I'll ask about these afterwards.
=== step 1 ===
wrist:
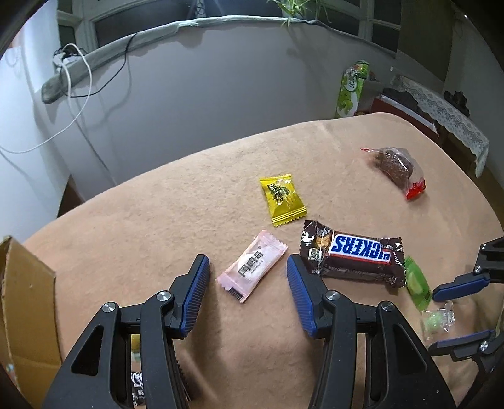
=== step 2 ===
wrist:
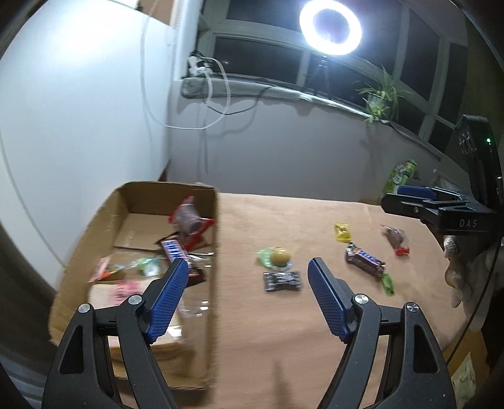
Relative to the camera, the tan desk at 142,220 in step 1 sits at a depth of 14.6 centimeters.
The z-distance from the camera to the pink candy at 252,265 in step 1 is 11.8 centimeters.
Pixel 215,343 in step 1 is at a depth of 9.2 centimeters.
